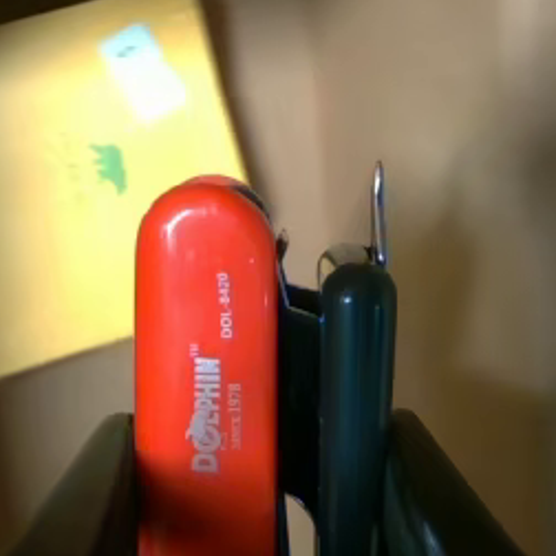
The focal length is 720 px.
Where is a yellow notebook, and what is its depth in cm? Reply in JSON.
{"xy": [47, 115], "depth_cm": 16.6}
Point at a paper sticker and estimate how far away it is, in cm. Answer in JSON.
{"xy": [131, 49], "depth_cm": 16.7}
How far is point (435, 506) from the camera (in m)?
0.07
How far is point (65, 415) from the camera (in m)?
0.18
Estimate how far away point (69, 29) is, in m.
0.17
